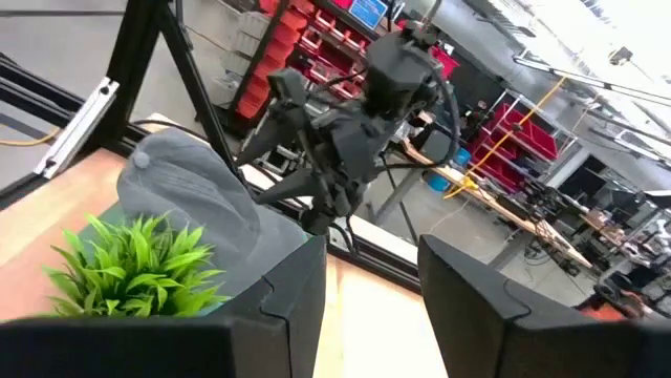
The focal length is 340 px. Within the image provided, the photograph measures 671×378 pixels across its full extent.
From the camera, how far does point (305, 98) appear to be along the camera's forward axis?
0.363m

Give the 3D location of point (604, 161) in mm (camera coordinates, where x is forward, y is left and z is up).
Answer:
(4882, -3900, 441)

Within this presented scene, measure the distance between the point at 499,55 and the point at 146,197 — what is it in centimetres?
553.5

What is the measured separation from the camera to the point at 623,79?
4315mm

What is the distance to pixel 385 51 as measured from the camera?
1.105 feet

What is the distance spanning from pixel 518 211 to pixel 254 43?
7.592 ft

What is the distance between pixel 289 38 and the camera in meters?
2.306

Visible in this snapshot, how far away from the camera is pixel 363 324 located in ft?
1.705

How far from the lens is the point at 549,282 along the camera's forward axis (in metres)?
3.987

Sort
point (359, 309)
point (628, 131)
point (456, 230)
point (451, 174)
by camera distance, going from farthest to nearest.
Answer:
point (628, 131), point (456, 230), point (451, 174), point (359, 309)

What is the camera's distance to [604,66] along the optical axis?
4334 mm

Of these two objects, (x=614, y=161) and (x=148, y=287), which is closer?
(x=148, y=287)

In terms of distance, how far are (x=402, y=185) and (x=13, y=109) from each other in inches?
95.68

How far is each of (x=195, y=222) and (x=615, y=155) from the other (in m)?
6.151

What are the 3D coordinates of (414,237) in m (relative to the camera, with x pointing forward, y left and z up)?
(3.072, -0.705, -0.420)

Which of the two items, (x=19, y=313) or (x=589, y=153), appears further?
(x=589, y=153)

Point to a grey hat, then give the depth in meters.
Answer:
(179, 189), 0.343 meters

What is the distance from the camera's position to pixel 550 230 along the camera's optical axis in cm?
276.6
